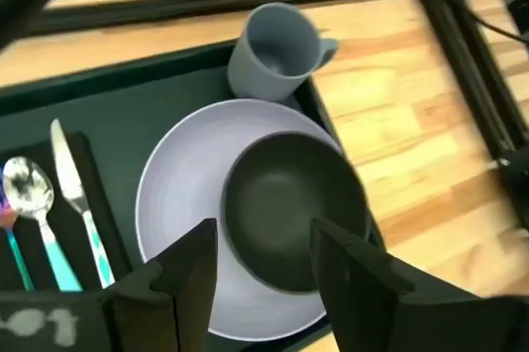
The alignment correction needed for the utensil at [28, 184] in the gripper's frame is 21 cm to the left and 5 cm down.
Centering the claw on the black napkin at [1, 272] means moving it 23 cm to the left and 12 cm down.
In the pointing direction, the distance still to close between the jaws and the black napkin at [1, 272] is 14 cm.
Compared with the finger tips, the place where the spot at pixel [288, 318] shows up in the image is lower.
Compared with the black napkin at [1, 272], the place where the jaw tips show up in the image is higher.
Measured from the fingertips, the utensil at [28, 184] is 28 cm away.
